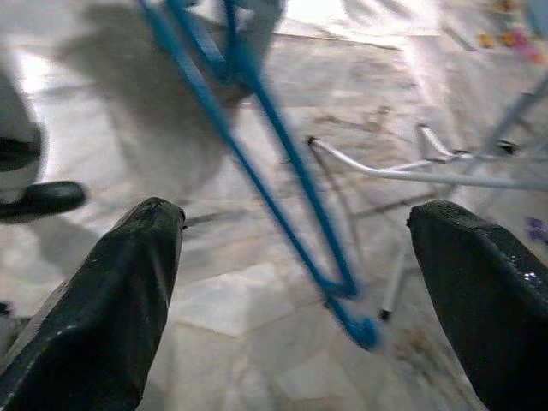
How far is the spot at pixel (x=109, y=106) from me, looking through this camera in centimeters? A rough figure will do. Leave out the unit.
86

How far is the spot at pixel (x=270, y=372) from where the picture was taken in centimeters? A rough figure will do. Leave out the unit.
81

Checking: how far is the spot at pixel (x=221, y=321) from my camera right now in centimeters? A rough figure will do. Leave out the unit.
80

